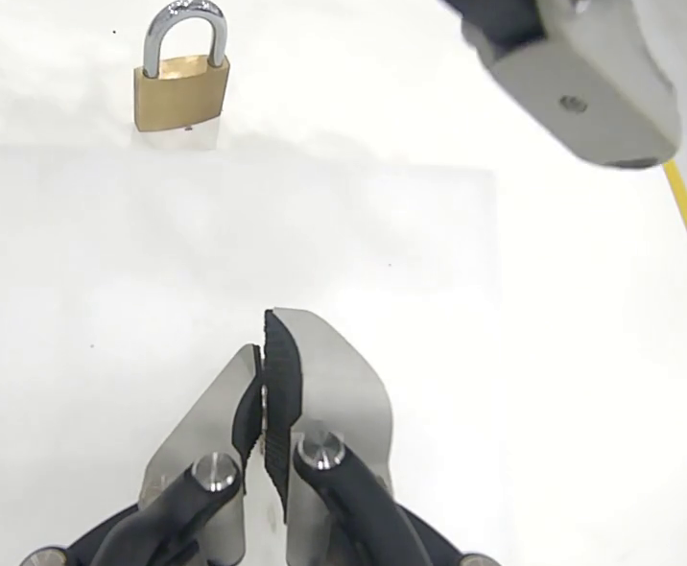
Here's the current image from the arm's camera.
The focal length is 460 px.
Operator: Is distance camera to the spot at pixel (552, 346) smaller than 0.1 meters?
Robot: no
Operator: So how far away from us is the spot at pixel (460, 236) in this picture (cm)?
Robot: I'd estimate 28.1 centimeters.
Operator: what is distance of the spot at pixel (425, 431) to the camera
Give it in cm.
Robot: Around 22.1 centimeters.
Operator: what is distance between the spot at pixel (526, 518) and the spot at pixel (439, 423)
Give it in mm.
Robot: They're about 62 millimeters apart.
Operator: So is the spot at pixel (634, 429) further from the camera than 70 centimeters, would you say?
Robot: no
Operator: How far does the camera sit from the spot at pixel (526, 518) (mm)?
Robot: About 225 millimeters from the camera.
